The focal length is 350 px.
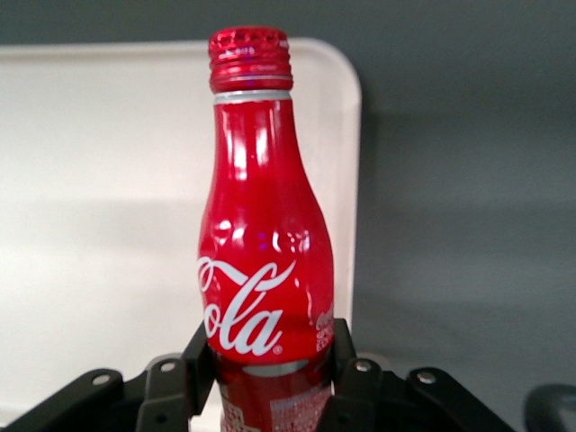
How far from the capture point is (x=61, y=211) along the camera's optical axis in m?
0.249

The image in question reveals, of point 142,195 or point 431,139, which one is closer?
point 431,139

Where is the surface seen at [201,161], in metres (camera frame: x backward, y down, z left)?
(-0.233, -0.037, 0.061)

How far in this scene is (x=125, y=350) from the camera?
25.5 cm

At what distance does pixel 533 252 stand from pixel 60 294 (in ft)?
1.073

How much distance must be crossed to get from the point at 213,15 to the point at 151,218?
0.140 meters

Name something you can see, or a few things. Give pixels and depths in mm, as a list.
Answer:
- pale tray (100, 226): 247 mm
- coke bottle (262, 253): 103 mm

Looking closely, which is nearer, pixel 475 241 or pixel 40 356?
pixel 475 241

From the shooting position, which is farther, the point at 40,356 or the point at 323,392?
the point at 40,356

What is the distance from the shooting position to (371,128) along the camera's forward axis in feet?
0.713

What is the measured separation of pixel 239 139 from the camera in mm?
102

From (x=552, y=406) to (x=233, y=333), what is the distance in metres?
0.232

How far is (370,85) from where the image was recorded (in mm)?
214

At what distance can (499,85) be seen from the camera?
20.5 cm

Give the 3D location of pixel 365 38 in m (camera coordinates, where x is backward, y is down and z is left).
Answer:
(-0.211, -0.109, -0.045)

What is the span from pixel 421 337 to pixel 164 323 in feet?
0.587

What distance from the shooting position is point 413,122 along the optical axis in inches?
8.42

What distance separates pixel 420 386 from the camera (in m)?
0.096
